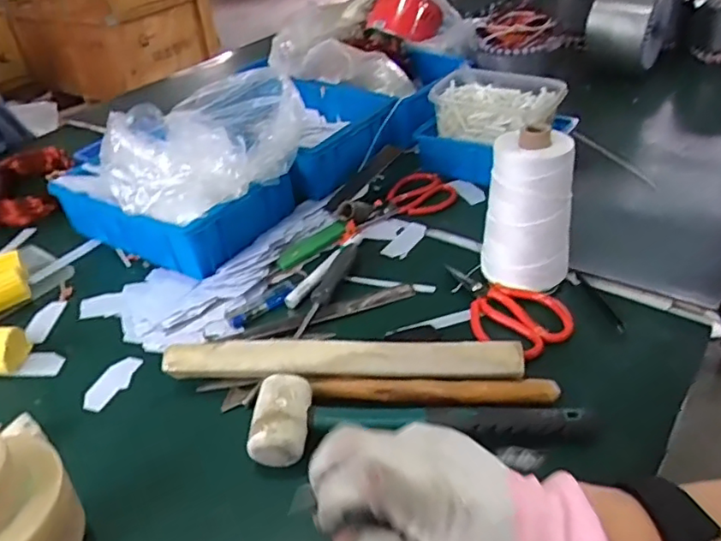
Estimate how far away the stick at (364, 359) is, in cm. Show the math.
Edges: (163, 359), (525, 359)
Real size ≈ 34.1 cm
Apparent size = 525 - 163 = 362 px
Focal length ≈ 590 px
Distance from the camera = focal length · real size / apparent size = 590 · 34.1 / 362 = 55.6 cm
